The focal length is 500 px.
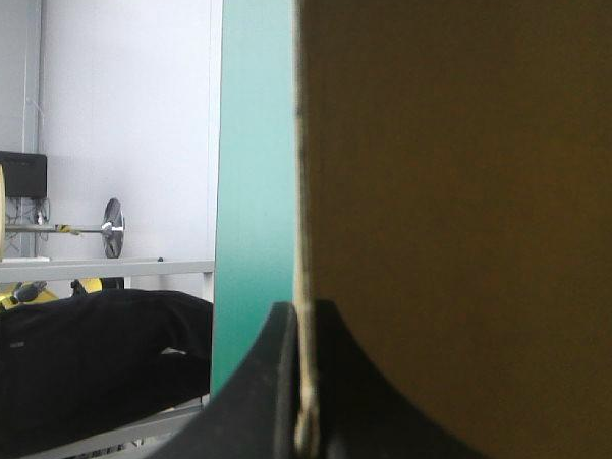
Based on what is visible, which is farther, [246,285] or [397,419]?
[246,285]

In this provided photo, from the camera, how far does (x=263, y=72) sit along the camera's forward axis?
50.2 cm

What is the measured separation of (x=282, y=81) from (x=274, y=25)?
59 millimetres

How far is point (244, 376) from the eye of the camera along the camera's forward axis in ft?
0.280

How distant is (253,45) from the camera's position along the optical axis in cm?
51.7

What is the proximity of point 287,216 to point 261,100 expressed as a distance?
128 millimetres

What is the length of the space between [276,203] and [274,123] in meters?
0.078

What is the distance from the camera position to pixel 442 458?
0.202 feet

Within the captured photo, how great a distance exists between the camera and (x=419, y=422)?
71 millimetres

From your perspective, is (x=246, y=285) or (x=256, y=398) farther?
(x=246, y=285)

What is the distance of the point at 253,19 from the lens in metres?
0.515

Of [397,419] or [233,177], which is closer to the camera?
[397,419]

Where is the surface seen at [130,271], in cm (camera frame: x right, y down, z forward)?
(-74.8, 17.8, 216.1)

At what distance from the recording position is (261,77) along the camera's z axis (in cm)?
50.6

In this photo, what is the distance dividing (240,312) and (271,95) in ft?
0.758

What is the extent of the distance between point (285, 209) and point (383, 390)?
39.5cm

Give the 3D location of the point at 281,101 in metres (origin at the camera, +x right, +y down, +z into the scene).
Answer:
(-0.024, -0.124, 0.479)

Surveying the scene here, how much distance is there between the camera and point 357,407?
0.075 metres

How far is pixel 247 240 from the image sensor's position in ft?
1.741

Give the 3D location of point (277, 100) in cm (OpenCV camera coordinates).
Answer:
(-2.8, -12.6, 48.4)

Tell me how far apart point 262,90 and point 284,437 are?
470 millimetres
